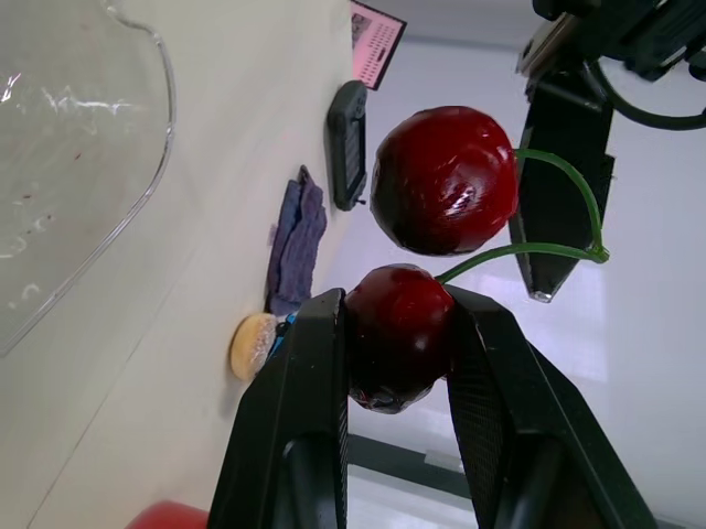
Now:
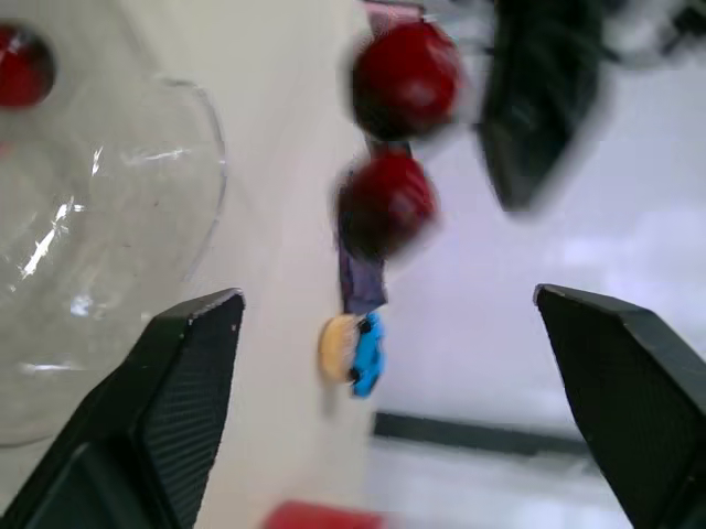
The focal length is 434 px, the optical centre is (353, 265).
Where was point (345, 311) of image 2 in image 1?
[266, 309]
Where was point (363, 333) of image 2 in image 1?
[279, 336]
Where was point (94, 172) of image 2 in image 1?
[4, 100]
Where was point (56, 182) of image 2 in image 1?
out of view
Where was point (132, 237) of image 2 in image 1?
[39, 190]
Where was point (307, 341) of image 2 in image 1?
[219, 334]
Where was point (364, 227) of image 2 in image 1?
moved
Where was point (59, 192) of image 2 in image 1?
out of view
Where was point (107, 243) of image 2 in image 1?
[3, 190]
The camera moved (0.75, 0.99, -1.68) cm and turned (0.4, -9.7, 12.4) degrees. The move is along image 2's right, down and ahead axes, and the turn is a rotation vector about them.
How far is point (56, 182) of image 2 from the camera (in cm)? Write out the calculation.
In image 1: out of view, so can't triangulate
Depth by eye ~ 19.3 cm
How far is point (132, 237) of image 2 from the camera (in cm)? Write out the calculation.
In image 1: (39, 190)
Lens distortion: small
With the camera's turn undone = (39, 190) rotated by (-0.4, 9.7, -12.4) degrees = (132, 255)
Parallax in y = 255 - 237 = 18 px
Pixels from centre = 255 - 265 = -10 px
Depth = (focal length * move down - pixels from centre * move ahead) / parallax = (434 * 0.99 - (-10) * (-1.68)) / 18 = (429.66 - 16.8) / 18 = 412.86 / 18 = 22.9 cm
